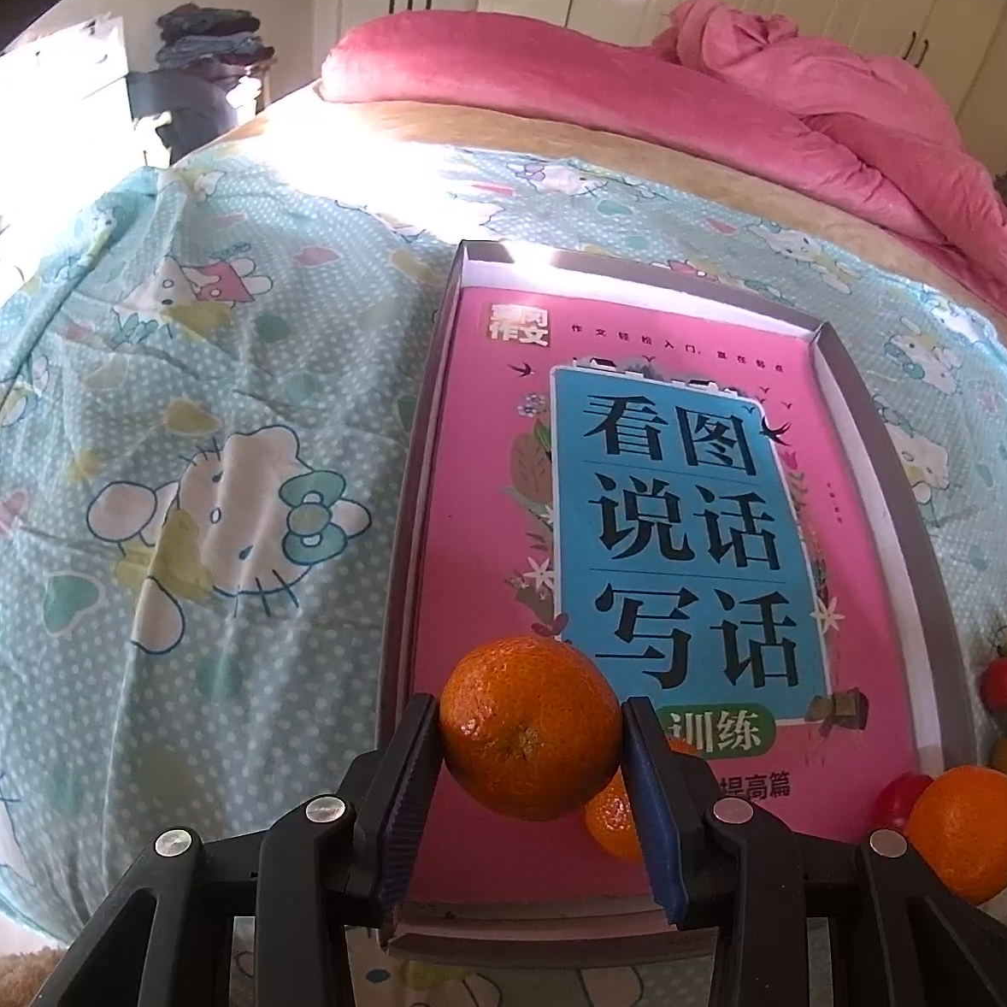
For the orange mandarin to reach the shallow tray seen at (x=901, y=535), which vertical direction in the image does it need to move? up
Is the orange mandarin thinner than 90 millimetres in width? Yes
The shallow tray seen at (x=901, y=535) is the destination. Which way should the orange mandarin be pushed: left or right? right
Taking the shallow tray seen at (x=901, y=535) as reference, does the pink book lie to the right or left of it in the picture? left
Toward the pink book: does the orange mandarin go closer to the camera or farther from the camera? farther
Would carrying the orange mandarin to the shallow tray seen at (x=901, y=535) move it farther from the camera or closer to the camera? farther
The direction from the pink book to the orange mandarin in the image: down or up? down
